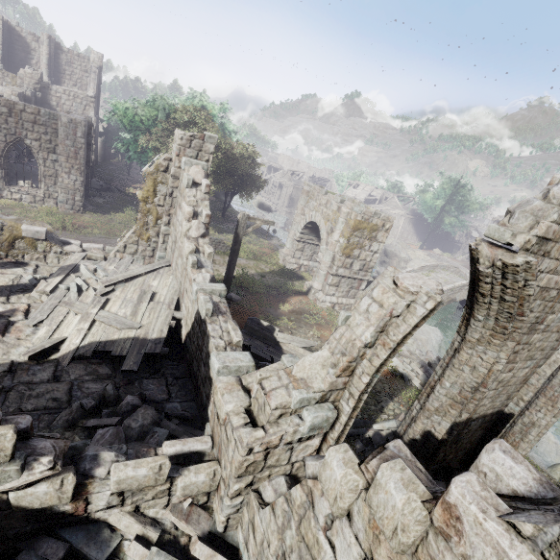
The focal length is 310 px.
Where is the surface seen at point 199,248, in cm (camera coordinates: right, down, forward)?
(-247, -96, 951)

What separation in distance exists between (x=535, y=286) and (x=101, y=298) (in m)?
10.3

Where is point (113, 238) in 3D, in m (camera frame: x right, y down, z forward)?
(-9.92, -2.45, 18.61)

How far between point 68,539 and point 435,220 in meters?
56.3

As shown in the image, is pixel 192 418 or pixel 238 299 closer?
pixel 192 418

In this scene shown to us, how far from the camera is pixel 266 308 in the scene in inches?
618

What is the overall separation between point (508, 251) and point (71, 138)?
915 inches

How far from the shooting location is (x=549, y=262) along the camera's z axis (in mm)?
5132

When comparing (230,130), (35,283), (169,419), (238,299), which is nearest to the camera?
(169,419)

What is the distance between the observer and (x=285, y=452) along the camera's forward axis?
430cm

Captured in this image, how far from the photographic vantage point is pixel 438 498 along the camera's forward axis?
6.61ft

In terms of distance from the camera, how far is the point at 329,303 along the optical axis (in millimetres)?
18096

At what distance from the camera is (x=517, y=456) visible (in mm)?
2063

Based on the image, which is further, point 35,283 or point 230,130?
point 230,130

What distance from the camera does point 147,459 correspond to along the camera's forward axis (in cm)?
398

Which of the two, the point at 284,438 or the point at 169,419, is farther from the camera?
the point at 169,419

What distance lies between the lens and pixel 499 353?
5.72 metres

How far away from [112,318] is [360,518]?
8.19 meters

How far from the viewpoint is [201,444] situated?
478 cm

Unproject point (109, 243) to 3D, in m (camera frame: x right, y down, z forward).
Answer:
(-9.75, -2.08, 17.87)

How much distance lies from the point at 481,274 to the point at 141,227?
11.0 metres

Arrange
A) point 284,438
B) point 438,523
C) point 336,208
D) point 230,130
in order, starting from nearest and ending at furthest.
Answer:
point 438,523, point 284,438, point 336,208, point 230,130

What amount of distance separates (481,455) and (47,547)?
4926 millimetres
